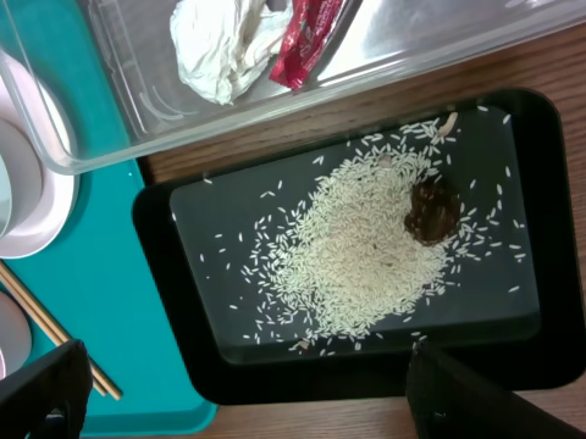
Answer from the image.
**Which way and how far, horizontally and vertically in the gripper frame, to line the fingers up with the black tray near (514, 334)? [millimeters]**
190 millimeters to the right, 121 millimeters down

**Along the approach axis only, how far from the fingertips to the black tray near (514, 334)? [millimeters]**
150 millimeters

